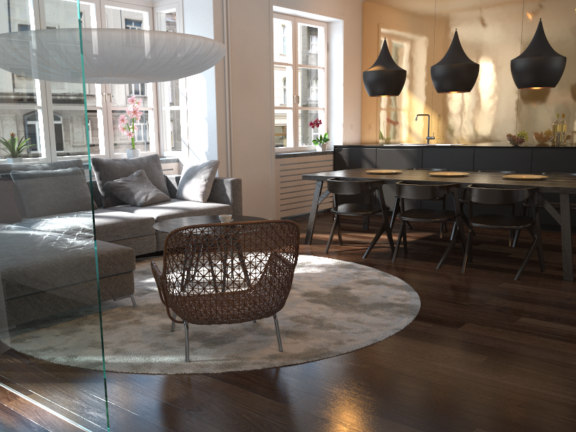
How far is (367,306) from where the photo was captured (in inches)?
154

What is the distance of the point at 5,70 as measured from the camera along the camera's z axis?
7.66 feet

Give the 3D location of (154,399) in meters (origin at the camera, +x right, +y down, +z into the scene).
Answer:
(-0.57, 0.79, 2.58)

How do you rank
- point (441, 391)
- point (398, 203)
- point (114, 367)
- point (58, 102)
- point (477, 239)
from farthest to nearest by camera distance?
point (398, 203), point (477, 239), point (114, 367), point (441, 391), point (58, 102)

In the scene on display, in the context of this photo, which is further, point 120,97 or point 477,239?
point 120,97

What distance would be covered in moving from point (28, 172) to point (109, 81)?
1826mm

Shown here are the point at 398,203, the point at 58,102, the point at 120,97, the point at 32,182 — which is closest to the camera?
the point at 58,102

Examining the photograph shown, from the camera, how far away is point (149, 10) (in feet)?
22.5

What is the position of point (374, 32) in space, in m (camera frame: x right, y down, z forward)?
(1.16, -2.46, 8.41)

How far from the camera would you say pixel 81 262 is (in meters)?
2.17

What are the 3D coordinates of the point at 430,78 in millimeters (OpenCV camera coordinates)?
(1811, -1748, 7988)

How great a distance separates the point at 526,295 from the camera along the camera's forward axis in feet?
13.7

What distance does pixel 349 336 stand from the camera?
11.0ft

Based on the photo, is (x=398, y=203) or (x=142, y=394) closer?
(x=142, y=394)

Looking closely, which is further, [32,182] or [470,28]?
[470,28]

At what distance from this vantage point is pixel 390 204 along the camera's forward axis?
775 centimetres

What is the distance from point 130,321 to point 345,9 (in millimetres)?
5891

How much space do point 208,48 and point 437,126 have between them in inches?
200

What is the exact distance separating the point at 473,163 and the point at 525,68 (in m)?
2.17

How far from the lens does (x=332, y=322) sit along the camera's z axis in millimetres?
3594

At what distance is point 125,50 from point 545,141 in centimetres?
552

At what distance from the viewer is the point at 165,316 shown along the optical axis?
3.72 m

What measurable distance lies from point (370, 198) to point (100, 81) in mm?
3529
